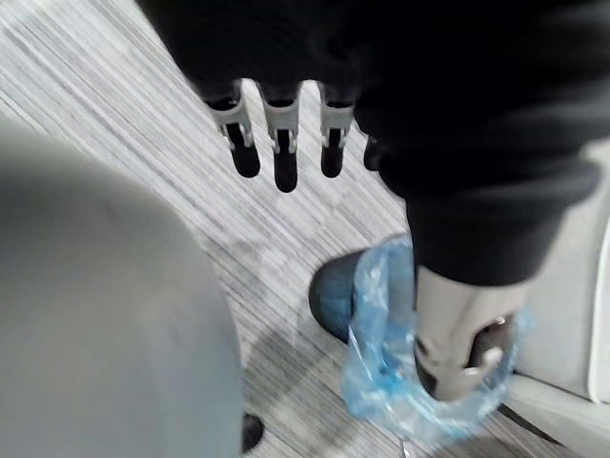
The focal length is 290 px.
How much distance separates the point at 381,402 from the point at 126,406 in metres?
0.248

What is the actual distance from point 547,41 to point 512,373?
2.402ft

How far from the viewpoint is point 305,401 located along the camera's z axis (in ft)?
1.859

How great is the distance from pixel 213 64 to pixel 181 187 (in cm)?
51.7

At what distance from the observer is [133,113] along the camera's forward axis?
0.525 m

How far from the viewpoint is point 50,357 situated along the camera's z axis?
0.133 metres

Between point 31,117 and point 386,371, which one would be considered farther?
point 31,117

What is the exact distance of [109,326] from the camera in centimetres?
15.9

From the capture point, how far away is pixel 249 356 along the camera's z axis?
53.8cm

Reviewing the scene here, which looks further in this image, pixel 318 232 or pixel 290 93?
pixel 318 232

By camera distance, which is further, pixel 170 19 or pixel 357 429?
pixel 357 429

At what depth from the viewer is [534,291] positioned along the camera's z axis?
1.879ft

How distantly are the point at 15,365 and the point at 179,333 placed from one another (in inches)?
3.36

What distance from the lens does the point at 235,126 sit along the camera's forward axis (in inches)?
5.34

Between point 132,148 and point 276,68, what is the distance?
1.843ft

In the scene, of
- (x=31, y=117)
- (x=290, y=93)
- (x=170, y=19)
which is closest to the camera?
(x=170, y=19)

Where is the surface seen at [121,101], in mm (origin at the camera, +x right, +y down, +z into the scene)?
(-348, -243, 521)

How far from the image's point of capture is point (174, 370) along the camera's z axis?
7.43 inches

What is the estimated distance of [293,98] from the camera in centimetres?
11.8

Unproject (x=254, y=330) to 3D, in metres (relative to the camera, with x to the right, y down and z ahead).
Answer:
(-0.114, 0.180, 0.546)

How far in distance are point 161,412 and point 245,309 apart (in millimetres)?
373

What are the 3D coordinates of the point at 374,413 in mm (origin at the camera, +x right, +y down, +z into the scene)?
(65, 190, 308)

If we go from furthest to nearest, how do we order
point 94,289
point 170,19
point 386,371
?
point 386,371 > point 94,289 > point 170,19
